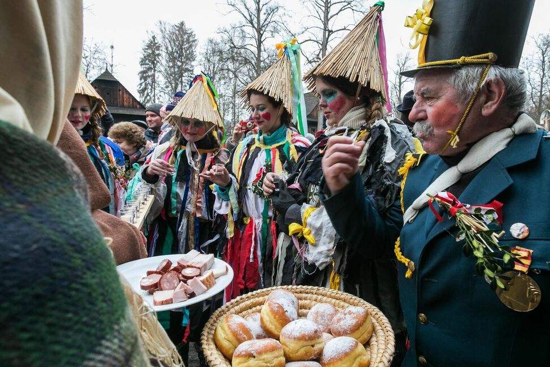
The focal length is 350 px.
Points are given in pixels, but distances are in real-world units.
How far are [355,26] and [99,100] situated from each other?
308cm

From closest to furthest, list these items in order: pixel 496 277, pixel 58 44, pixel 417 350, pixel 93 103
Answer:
pixel 58 44
pixel 496 277
pixel 417 350
pixel 93 103

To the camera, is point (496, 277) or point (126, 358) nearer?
point (126, 358)

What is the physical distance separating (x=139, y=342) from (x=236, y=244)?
3.49 m

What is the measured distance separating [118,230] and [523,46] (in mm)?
2062

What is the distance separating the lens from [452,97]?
1547mm

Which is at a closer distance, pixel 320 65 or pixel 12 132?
pixel 12 132

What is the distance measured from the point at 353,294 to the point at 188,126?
2904 millimetres

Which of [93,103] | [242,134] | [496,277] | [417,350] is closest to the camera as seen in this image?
[496,277]

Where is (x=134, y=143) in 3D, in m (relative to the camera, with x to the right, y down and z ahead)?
(-2.68, -0.78, 6.90)

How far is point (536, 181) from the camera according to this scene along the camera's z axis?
132cm

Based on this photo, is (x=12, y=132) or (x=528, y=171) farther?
(x=528, y=171)

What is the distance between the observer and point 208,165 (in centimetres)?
435

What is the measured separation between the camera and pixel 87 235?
0.46 m

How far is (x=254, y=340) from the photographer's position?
5.10ft

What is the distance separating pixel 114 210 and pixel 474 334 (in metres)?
4.14

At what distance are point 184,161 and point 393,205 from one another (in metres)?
2.92

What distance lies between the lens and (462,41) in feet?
5.03

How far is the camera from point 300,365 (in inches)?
59.9

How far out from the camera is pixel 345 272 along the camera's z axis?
2346 mm

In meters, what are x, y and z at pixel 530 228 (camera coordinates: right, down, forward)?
(0.97, 0.17, 1.27)

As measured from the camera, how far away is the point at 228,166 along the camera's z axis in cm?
460

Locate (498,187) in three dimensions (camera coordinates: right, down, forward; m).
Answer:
(0.92, 0.02, 1.38)
